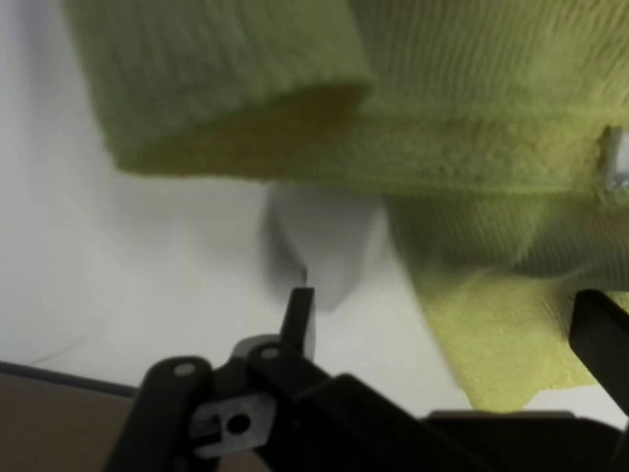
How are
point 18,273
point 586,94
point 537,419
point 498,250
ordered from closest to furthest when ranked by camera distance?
point 537,419, point 586,94, point 498,250, point 18,273

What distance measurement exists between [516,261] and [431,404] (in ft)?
0.309

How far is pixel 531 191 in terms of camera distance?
128 mm

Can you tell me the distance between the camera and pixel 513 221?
132mm

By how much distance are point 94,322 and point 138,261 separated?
0.041m

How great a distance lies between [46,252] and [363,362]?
121 millimetres

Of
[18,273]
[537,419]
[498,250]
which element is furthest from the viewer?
[18,273]

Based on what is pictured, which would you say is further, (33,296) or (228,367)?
(33,296)

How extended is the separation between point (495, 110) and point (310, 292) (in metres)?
0.075

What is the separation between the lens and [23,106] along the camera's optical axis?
0.137 meters

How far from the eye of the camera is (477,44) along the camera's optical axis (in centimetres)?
10.9

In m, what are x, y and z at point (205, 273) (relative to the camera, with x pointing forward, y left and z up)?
(0.170, 0.037, -0.013)

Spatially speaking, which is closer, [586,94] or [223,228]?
[586,94]

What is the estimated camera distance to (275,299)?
0.175 m

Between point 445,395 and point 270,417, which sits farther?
point 445,395

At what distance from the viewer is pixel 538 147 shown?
0.121 metres

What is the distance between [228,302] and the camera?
0.178m

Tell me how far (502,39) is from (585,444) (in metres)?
0.087

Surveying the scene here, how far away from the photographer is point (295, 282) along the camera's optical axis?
0.168 m

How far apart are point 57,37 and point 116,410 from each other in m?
0.150

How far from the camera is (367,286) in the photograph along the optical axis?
0.165 m

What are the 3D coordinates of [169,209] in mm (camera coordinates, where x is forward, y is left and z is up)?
(153, 45, 8)

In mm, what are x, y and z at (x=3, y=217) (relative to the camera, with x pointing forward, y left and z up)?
(164, 99, 6)
